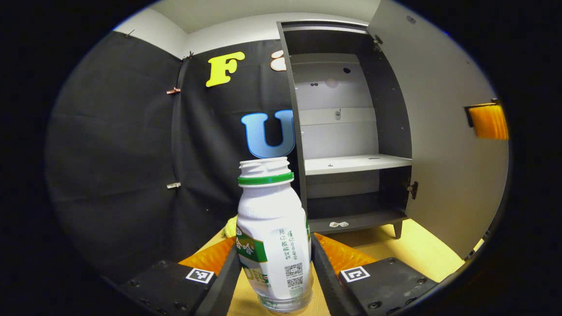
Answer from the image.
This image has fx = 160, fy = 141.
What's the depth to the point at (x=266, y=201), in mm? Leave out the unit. 94
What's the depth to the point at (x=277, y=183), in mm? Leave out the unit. 98
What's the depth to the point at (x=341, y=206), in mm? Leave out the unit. 543
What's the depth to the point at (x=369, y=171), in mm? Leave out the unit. 617
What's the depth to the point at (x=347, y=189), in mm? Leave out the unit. 639
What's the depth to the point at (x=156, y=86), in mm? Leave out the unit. 673
